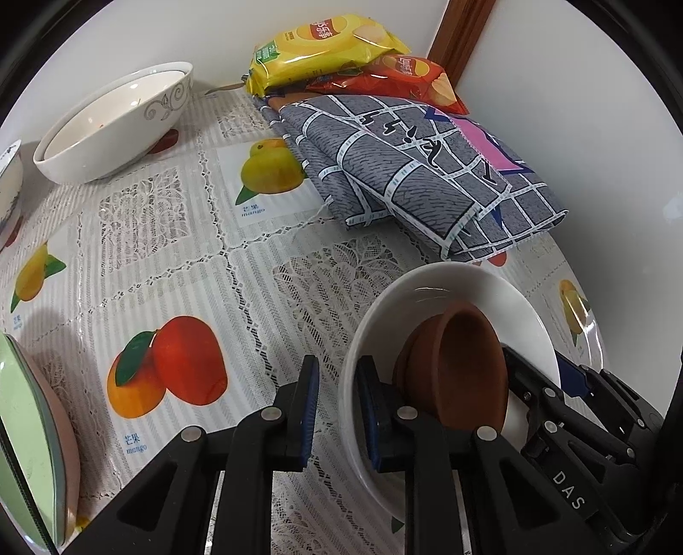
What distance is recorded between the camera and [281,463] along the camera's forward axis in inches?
2.49

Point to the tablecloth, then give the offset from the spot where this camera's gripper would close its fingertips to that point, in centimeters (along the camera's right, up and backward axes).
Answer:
[179,239], offset (-10.7, 7.4, -2.2)

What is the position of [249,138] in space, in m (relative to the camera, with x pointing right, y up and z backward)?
(-0.084, 0.152, -0.208)

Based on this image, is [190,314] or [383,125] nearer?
[190,314]

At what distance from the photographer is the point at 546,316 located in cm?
19.1

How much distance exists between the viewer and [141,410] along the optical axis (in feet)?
0.352

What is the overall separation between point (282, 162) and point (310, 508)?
242 millimetres

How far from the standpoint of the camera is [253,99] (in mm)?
244

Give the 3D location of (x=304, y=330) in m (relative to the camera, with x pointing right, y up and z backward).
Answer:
(-0.019, -0.019, -0.146)

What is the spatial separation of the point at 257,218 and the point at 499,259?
0.671ft

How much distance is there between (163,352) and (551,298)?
32.8 centimetres

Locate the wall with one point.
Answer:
(555, 128)

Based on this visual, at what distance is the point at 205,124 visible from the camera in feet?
0.689

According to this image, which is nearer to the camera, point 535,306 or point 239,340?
point 239,340

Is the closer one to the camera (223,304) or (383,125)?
(223,304)

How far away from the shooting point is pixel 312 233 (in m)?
0.173

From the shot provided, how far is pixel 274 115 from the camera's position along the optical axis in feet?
0.729

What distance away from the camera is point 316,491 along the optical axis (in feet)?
0.365

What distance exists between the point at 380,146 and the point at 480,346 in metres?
0.126
